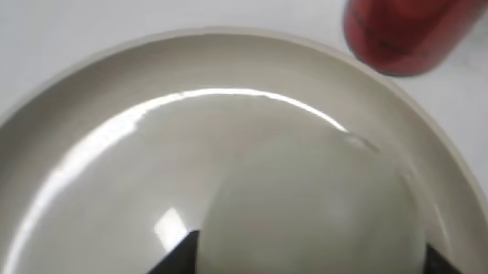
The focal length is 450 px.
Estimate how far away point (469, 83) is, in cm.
19.7
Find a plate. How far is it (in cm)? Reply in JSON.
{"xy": [81, 115], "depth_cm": 16.8}
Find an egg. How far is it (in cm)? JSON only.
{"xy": [312, 256], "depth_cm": 8.9}
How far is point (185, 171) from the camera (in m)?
0.169
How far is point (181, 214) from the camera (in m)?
0.165
